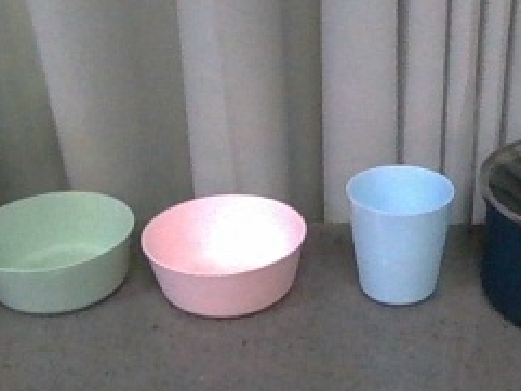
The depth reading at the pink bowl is 0.657 meters.
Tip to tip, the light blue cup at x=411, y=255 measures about 0.102 meters.
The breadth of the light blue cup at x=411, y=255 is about 0.064 meters.
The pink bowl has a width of 0.111 meters.
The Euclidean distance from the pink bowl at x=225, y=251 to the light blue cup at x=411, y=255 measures 0.153 meters.
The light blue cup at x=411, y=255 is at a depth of 0.592 meters.
